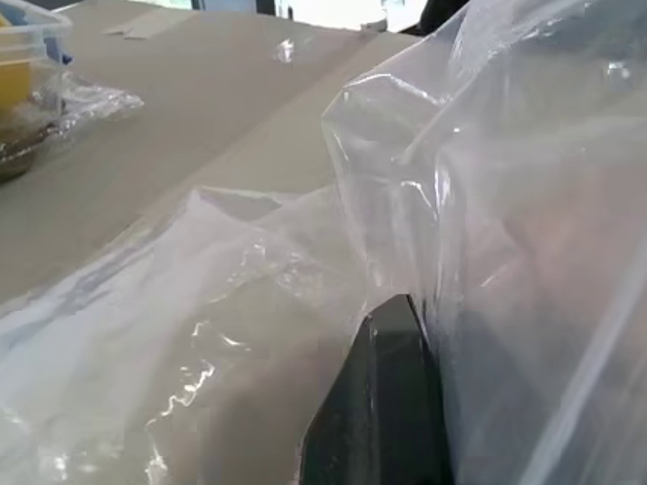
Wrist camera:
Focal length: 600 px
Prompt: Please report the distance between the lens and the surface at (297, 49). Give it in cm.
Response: 56.9 cm

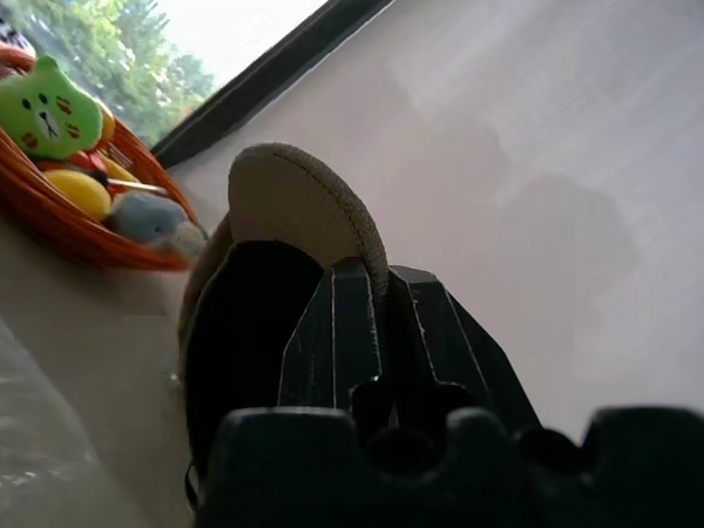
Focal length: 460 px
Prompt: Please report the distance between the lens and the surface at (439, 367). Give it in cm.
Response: 6.8 cm

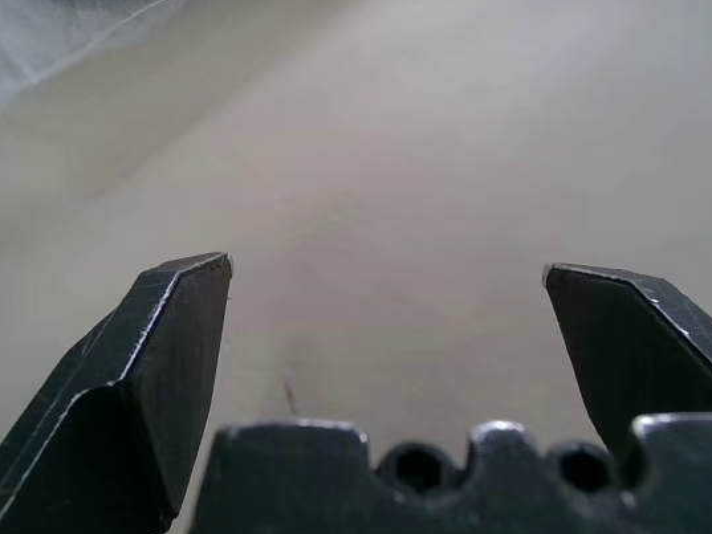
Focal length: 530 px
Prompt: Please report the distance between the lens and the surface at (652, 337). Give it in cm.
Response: 7.0 cm

